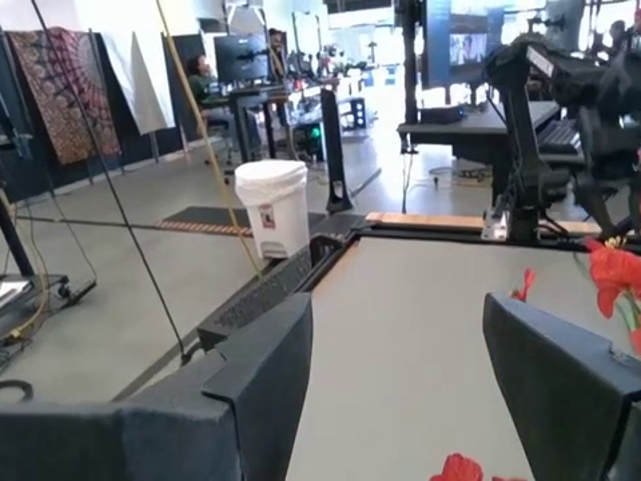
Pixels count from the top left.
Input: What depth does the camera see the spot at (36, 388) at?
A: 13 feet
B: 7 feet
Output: B
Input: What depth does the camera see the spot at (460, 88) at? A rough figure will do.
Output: 5 feet
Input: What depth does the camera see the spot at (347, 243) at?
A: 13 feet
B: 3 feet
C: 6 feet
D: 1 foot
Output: B
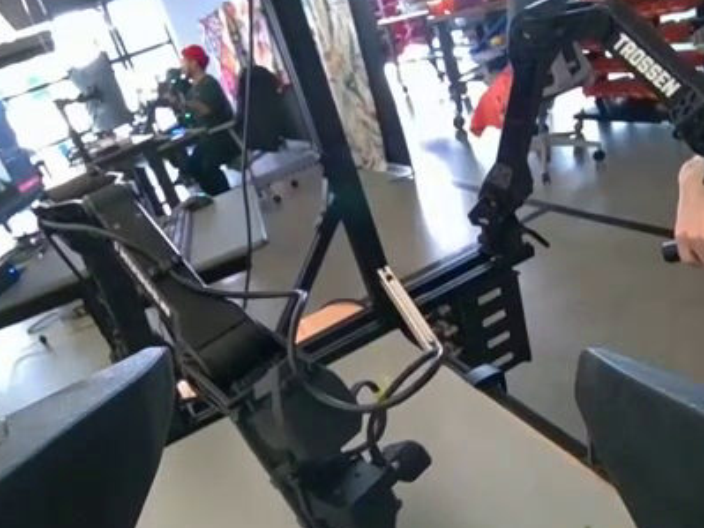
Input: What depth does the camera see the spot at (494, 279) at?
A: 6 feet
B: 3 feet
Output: B
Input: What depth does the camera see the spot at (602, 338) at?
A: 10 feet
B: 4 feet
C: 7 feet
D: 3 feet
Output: C
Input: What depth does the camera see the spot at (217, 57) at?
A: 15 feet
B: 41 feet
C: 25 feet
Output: A
